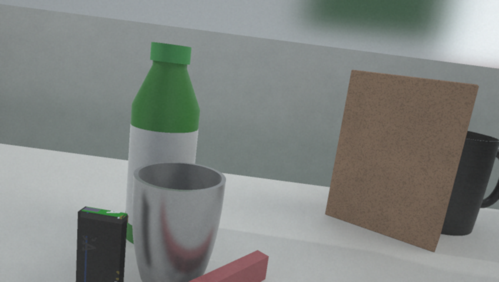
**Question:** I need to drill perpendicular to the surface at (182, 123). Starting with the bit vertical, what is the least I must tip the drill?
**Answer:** 90°

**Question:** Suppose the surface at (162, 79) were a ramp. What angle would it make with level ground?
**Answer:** 67°

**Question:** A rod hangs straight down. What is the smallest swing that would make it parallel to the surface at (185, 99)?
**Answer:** 23°

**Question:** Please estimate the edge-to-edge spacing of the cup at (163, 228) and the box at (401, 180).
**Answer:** 165 millimetres

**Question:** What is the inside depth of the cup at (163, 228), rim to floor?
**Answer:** 67 millimetres

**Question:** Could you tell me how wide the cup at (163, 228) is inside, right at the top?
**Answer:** 54 millimetres

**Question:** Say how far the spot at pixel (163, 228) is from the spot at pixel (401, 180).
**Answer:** 235 millimetres

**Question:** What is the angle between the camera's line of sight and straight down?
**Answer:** 78°

